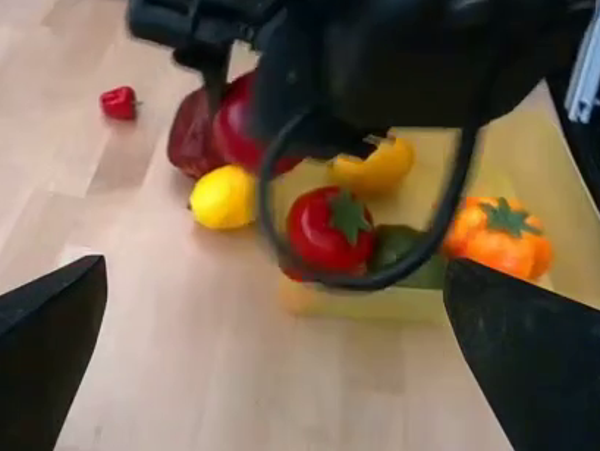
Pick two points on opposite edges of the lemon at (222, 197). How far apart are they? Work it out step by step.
Real size ≈ 4.9 cm
Edges: (222, 168), (222, 228)
Size in pixels = 228 - 168 = 60 px
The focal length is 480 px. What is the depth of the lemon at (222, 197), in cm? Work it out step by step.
Distance = focal length × real size / size in pixels = 480 × 4.9 / 60 = 39.2 cm
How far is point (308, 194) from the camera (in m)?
0.365
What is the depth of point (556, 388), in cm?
7.5
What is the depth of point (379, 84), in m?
0.139
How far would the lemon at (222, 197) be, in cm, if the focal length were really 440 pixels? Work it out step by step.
Distance = focal length × real size / size in pixels = 440 × 4.9 / 60 = 35.9 cm
